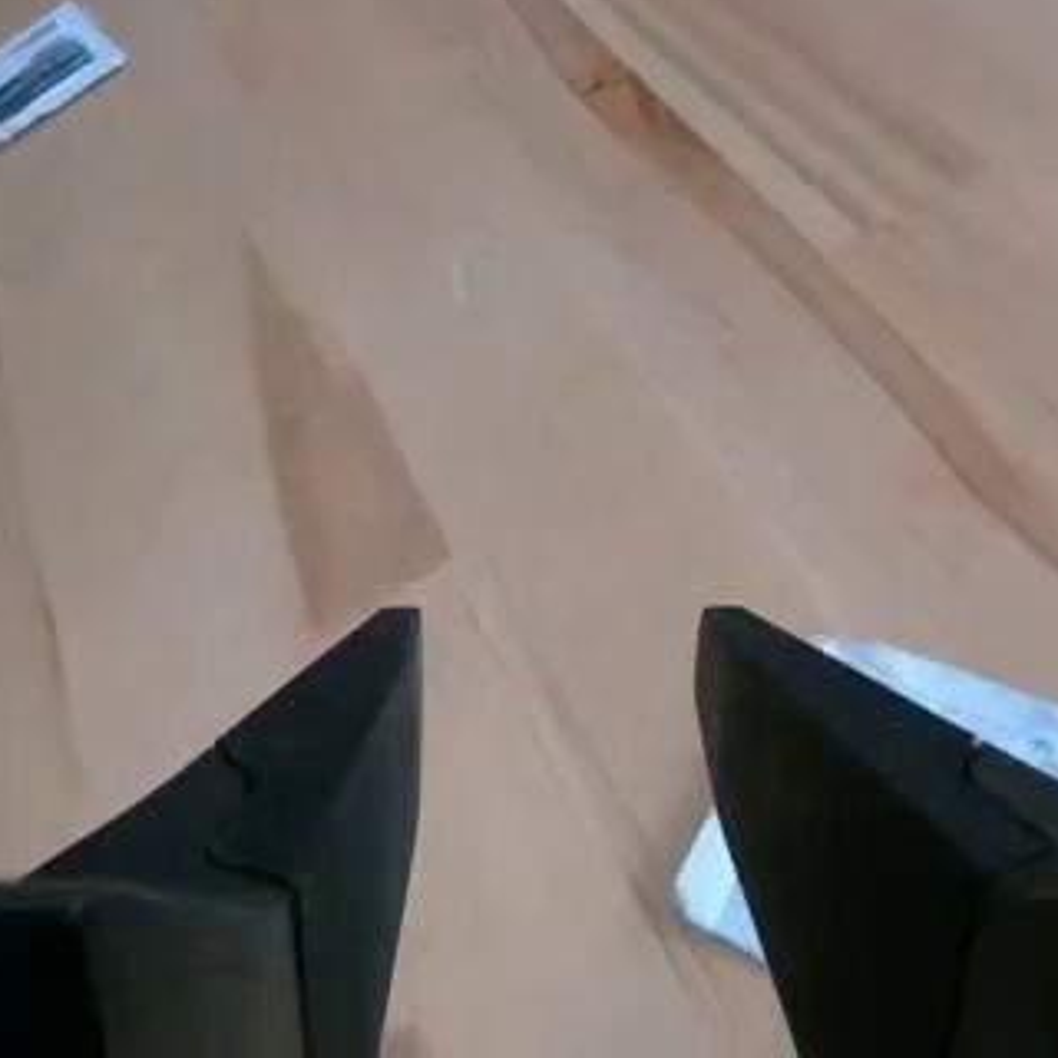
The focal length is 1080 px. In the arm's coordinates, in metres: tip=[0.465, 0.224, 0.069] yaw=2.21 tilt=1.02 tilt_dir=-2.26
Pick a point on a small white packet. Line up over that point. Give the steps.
Small white packet: at (44, 67)
Spot straight below the gripper: (710, 834)
Gap right in the picture ~ -0.180 m
Gap up in the picture ~ 0.259 m
Picture right, in the arm's axes = (cos(yaw), sin(yaw)) = (cos(2.21), sin(2.21)) = (-0.597, 0.803)
Picture up, in the arm's axes = (-sin(yaw), cos(yaw)) = (-0.803, -0.597)
Move = gap right * picture right + gap up * picture up = -0.180 * (-0.597, 0.803) + 0.259 * (-0.803, -0.597) = (-0.101, -0.299) m
Target = tip + move = (0.465, 0.224) + (-0.101, -0.299) = (0.364, -0.075) m
Length of the move = sqrt((-0.101)**2 + (-0.299)**2) = 0.316 m
Lined up before moving (within 0.02 m)? 0.316 >= 0.02, so no
